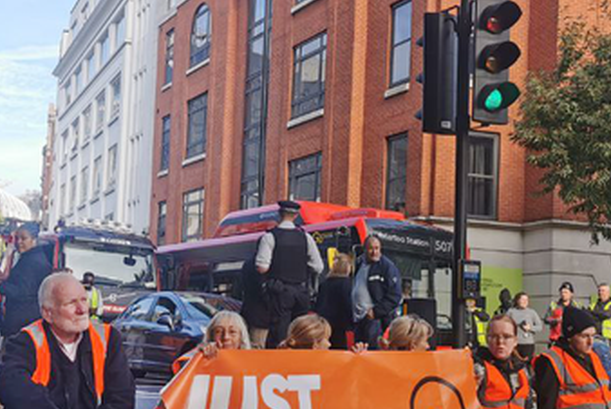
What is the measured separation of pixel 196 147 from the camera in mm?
39206

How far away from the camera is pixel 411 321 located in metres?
7.66

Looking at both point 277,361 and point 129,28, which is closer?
point 277,361

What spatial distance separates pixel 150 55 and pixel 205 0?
7909 mm

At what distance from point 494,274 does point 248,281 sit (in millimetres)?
14658

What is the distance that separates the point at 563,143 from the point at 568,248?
510 centimetres

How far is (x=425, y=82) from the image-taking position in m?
8.02

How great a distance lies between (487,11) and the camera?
7983mm

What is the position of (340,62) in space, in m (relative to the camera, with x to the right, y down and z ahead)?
(0.95, -3.81, 28.61)

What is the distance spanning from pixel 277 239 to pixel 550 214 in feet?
49.1

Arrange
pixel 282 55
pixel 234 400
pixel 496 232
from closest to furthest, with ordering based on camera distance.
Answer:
1. pixel 234 400
2. pixel 496 232
3. pixel 282 55

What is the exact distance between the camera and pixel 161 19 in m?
44.5

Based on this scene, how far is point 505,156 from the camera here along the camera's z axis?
82.0 ft

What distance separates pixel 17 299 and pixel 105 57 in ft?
162

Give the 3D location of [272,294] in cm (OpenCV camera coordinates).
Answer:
(-33, 90, 1052)

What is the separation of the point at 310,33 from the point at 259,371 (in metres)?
25.2

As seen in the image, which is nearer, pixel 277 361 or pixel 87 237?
pixel 277 361

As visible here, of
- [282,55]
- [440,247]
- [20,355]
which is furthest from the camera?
[282,55]

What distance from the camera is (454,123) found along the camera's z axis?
7.91m

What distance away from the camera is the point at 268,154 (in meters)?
32.9

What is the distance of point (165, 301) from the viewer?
52.4ft

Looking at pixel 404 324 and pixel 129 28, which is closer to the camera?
pixel 404 324

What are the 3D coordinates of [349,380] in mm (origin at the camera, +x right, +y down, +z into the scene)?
(278, 1107, 6563)
